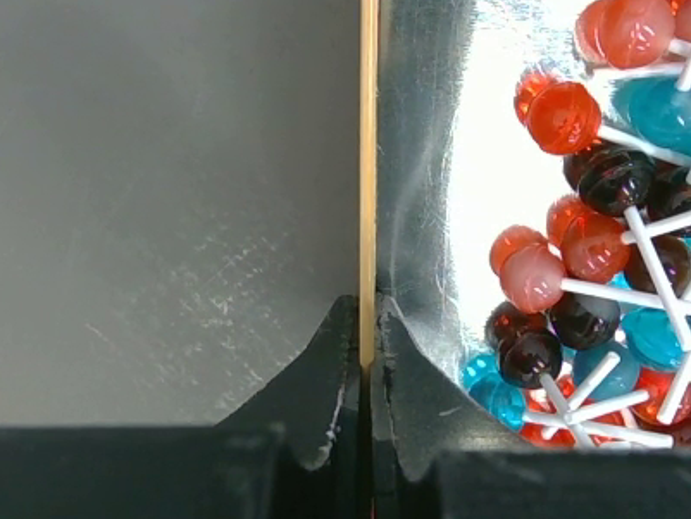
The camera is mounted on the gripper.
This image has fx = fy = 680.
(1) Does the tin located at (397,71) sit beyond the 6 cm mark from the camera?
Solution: Yep
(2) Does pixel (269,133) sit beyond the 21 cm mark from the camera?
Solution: Nope
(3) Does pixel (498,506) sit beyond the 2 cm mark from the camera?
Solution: Yep
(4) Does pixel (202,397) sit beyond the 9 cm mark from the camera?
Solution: Yep
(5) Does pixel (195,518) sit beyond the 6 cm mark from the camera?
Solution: Nope
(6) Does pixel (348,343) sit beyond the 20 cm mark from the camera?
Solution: Nope
